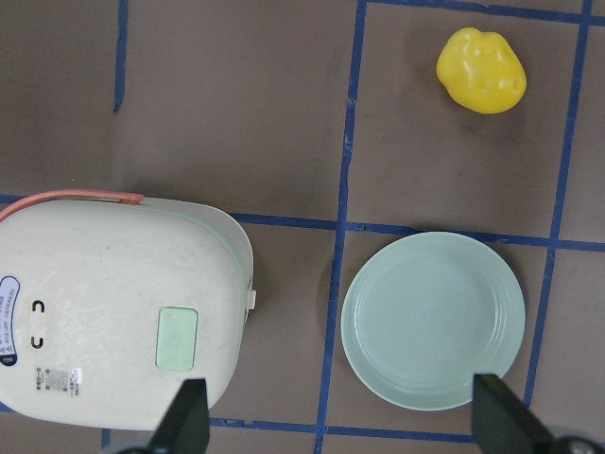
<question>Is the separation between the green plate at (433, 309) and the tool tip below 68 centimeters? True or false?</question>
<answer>true</answer>
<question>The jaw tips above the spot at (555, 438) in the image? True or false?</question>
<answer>true</answer>
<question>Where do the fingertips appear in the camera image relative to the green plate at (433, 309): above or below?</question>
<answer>below</answer>
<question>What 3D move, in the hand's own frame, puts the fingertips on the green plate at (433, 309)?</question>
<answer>13.1 centimeters to the right, then 6.5 centimeters down, then 32.4 centimeters forward</answer>
